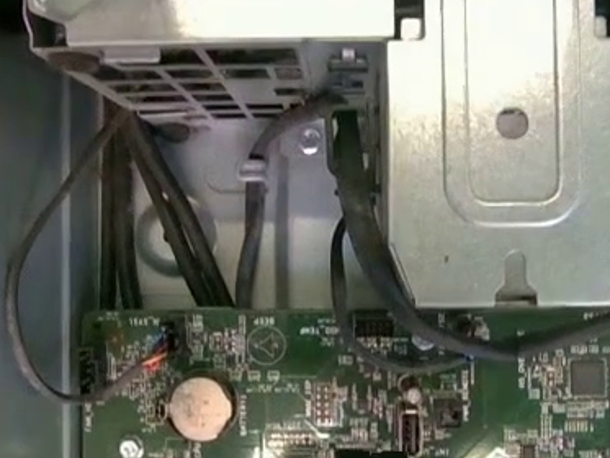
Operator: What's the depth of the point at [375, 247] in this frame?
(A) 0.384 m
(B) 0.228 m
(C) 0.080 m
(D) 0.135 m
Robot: D
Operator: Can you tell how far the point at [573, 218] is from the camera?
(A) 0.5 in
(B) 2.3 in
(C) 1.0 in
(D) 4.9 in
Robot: D
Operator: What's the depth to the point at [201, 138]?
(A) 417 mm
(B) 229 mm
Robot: B
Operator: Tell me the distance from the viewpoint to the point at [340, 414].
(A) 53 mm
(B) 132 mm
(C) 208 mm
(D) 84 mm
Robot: C
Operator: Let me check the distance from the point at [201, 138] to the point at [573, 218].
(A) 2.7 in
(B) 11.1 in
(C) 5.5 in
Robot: C
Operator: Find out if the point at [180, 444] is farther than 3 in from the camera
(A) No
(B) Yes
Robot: B
